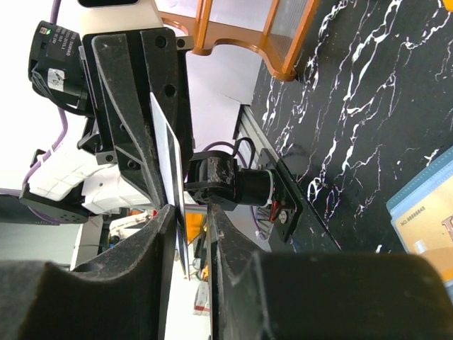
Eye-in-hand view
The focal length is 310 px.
[request] What is the separation between the fingertips and the card at (449, 228)? Use centimetres. A rough figure will do.
[reply] Approximately 17 centimetres.
